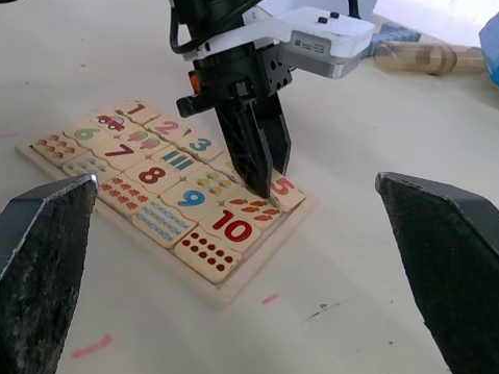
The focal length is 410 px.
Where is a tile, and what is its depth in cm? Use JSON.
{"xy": [201, 249], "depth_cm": 25.2}
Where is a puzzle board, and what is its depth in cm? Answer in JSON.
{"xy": [173, 200], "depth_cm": 28.4}
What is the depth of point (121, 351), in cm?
19.7
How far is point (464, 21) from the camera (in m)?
0.774
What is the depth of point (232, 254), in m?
0.252
